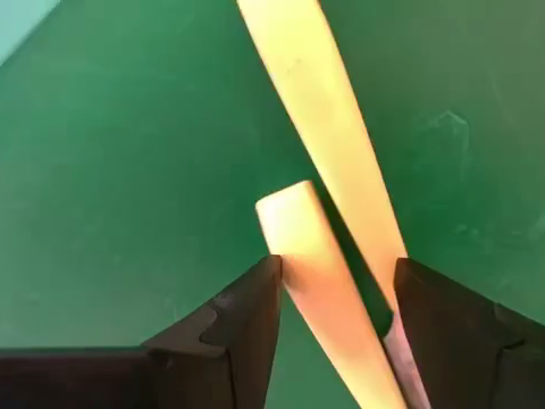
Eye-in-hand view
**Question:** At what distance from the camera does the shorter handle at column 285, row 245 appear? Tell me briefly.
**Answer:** Roughly 9.8 cm.

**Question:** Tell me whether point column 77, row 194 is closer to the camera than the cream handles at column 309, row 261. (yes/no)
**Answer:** no

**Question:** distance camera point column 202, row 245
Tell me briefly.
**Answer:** Estimated at 11.7 cm.

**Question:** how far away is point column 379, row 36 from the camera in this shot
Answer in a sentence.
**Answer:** Its depth is about 9.0 cm.

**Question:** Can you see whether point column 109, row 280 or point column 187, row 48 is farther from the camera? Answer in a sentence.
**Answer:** Point column 109, row 280 is deeper.

